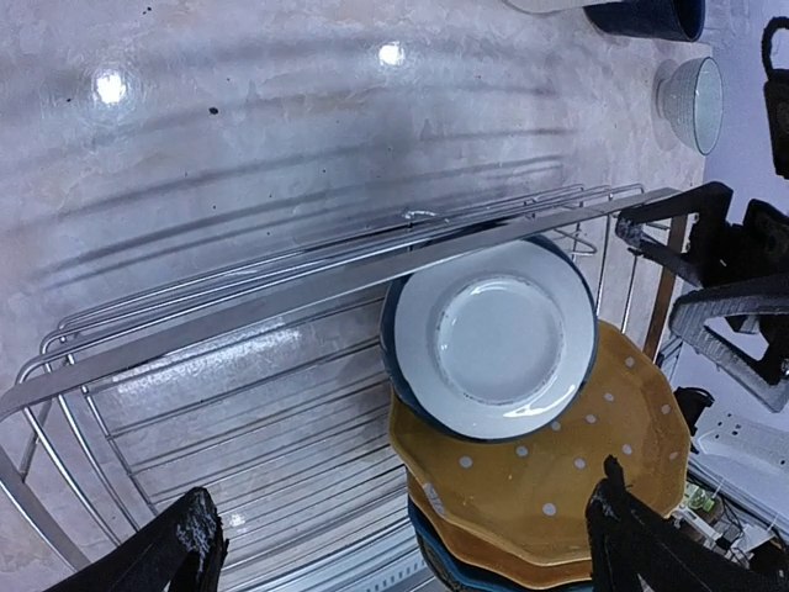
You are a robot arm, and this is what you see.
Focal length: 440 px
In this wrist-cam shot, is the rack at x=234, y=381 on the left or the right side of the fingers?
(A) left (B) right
(A) left
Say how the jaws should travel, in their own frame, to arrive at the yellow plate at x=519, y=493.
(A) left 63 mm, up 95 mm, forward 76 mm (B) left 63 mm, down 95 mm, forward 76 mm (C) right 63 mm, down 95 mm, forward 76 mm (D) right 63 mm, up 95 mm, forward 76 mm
(C) right 63 mm, down 95 mm, forward 76 mm
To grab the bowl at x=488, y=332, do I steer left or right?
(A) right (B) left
(A) right
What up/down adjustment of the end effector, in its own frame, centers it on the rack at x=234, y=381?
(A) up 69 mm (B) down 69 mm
(B) down 69 mm
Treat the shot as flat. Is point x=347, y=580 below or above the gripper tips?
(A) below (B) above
(A) below
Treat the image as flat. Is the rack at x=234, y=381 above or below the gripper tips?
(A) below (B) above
(B) above
